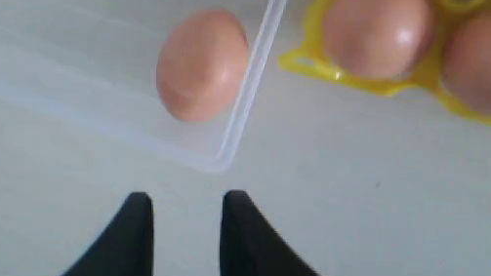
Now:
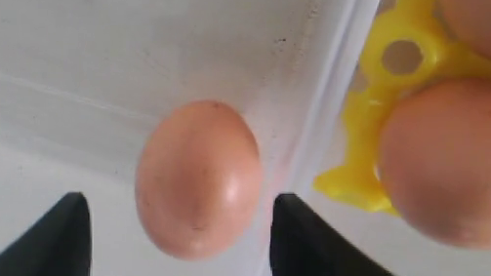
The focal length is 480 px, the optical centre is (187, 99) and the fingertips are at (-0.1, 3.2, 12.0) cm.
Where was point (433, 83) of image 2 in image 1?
out of view
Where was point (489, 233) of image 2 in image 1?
[375, 48]
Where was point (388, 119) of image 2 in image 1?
[330, 6]
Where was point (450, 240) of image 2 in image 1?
[357, 68]
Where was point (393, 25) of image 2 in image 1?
out of view
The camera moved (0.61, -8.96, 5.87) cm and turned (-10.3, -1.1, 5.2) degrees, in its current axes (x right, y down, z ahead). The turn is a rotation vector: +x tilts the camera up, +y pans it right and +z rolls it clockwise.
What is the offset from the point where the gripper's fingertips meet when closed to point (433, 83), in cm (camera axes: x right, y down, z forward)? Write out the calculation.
In image 1: out of view, so can't triangulate
Estimated depth ≈ 12.3 cm
Right of the camera = (x − centre x) × depth ÷ focal length = (433 − 187) × 12.3 ÷ 480 = 6.3 cm
Down from the camera = (y − centre y) × depth ÷ focal length = (83 − 99) × 12.3 ÷ 480 = -0.4 cm
Offset = (right, down, depth) − fingertips = (6.3, -0.4, 12.3) − (-0.1, 3.2, 12.0) = (6.4, -3.6, 0.3) cm
Between the fingers? no
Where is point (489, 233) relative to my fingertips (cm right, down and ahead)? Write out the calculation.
In image 1: (375, 48)
Lens distortion: small
Without the rotation = (375, 48) rotated by (10.3, 1.1, -5.2) degrees = (384, -61)
Parallax in y = -61 − 233 = -294 px
Pixels from centre = -61 − 99 = -160 px
Depth = (focal length × move down − pixels from centre × move ahead) ÷ parallax = (480 × (-8.96) − (-160) × 5.87) ÷ (-294) = (-4300.8 − (-939.2)) ÷ (-294) = -3361.6 ÷ (-294) = 11.4 cm
Right of the camera = (x − centre x) × depth ÷ focal length = (489 − 187) × 11.4 ÷ 480 = 7.2 cm
Down from the camera = (y − centre y) × depth ÷ focal length = (233 − 99) × 11.4 ÷ 480 = 3.2 cm
Offset = (right, down, depth) − fingertips = (7.2, 3.2, 11.4) − (-0.1, 3.2, 12.0) = (7.3, 0.0, -0.6) cm
Between the fingers? no
